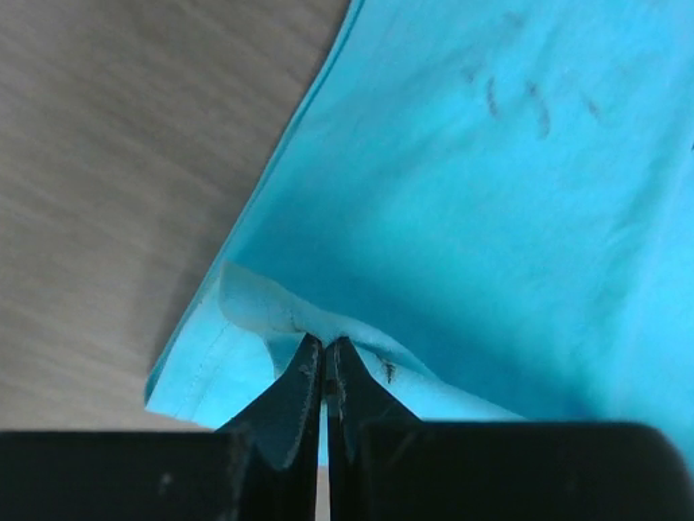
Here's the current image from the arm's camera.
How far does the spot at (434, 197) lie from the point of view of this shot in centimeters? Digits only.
21.6

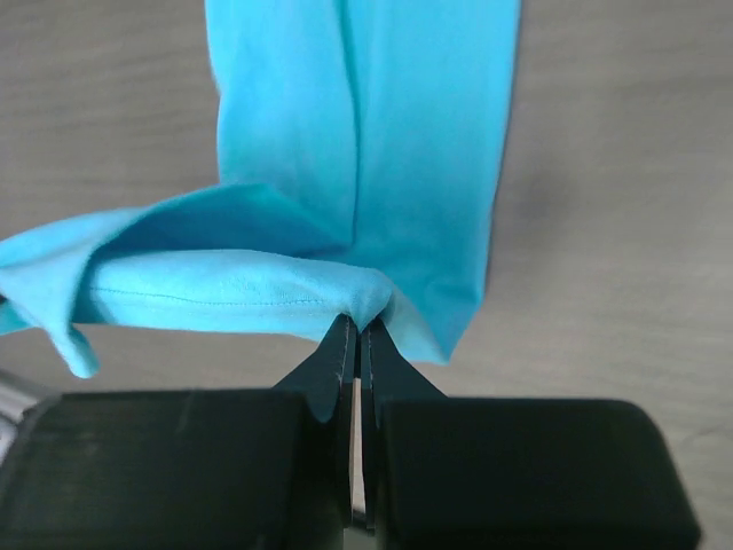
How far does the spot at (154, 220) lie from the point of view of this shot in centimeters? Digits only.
20.4

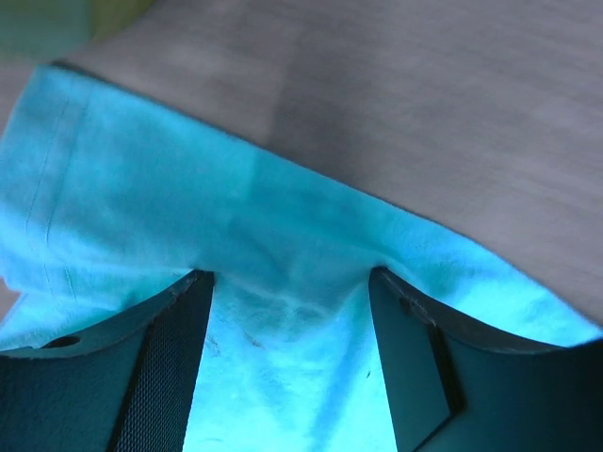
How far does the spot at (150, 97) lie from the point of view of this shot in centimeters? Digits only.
13.2

